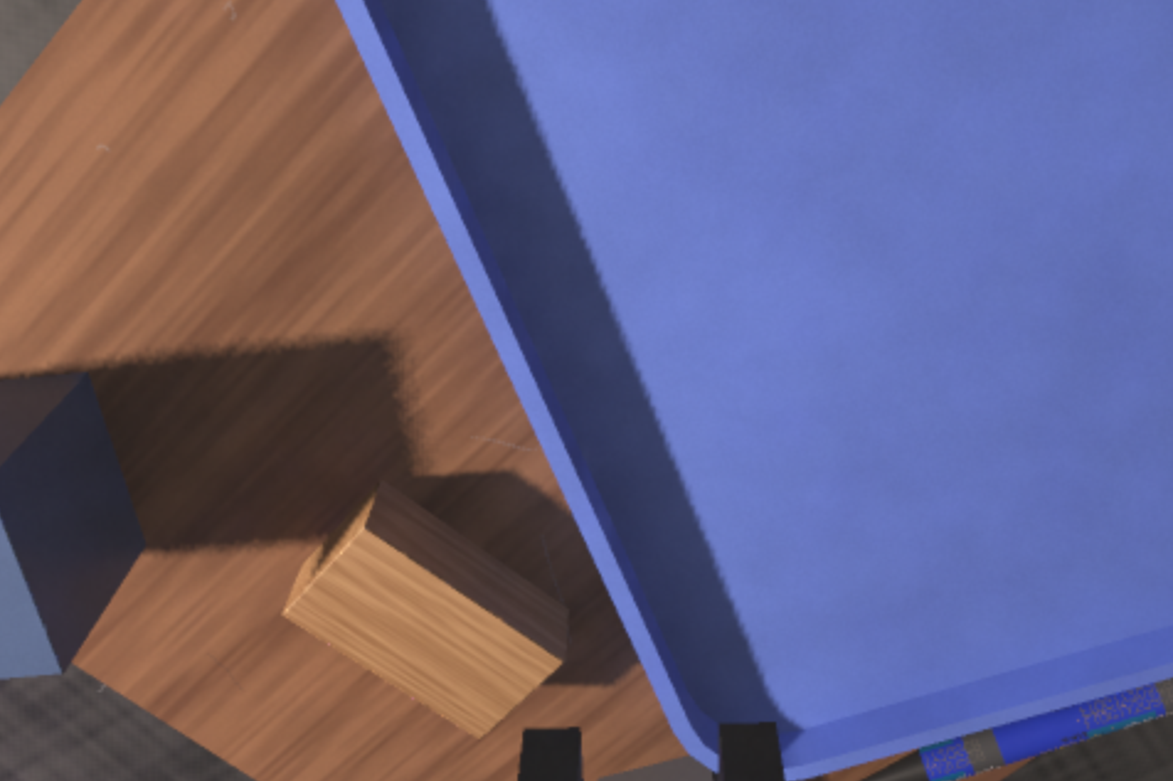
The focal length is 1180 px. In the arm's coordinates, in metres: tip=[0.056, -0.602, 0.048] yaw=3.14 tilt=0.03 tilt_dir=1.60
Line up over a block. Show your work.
Block: pixel (430, 612)
Spot straight below the gripper: (641, 364)
Error right in the image ~ -0.053 m
Error up in the image ~ -0.056 m
Image right, in the arm's axes = (cos(yaw), sin(yaw)) = (cos(3.14), sin(3.14)) = (-1.000, 0.002)
Image up, in the arm's axes = (-sin(yaw), cos(yaw)) = (-0.002, -1.000)
Move = error right * image right + error up * image up = -0.053 * (-1.000, 0.002) + (-0.056) * (-0.002, -1.000) = (0.053, 0.056) m
Goal = tip + move = (0.056, -0.602) + (0.053, 0.056) = (0.109, -0.546) m
Distance to move = sqrt(0.053**2 + 0.056**2) = 0.077 m
Lined up before moving (within 0.02 m)? 0.077 >= 0.02, so no
